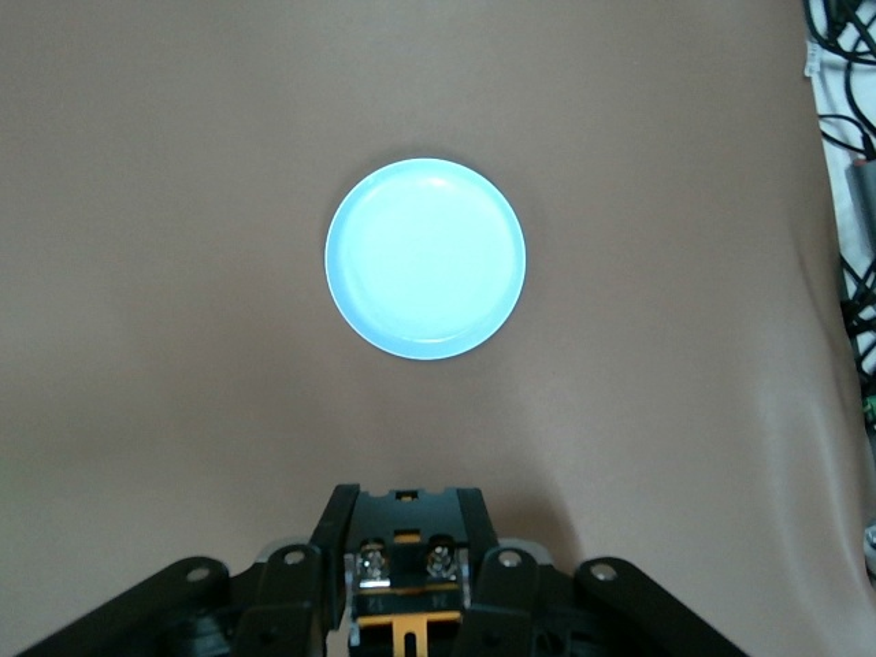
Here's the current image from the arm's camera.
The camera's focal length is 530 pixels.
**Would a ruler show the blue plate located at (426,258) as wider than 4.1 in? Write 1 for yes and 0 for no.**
1

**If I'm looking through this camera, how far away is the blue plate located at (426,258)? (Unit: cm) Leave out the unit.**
50.4

